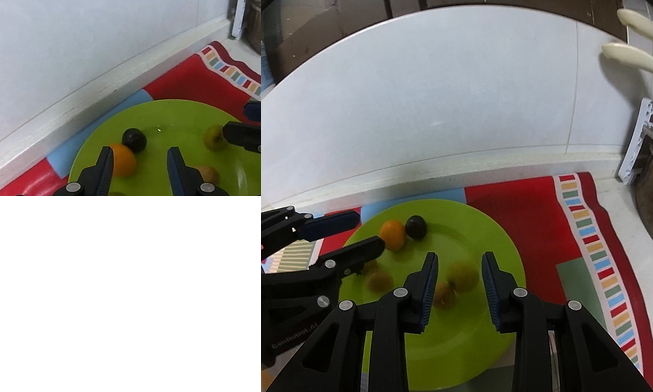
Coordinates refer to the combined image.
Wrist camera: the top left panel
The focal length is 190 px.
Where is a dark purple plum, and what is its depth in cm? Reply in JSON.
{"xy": [134, 139], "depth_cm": 19.9}
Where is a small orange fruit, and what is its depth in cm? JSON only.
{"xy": [124, 160], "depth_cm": 18.3}
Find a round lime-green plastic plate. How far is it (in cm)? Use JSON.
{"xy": [250, 172], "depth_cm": 17.3}
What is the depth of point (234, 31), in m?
0.371
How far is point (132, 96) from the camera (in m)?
0.255
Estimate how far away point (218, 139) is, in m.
0.193
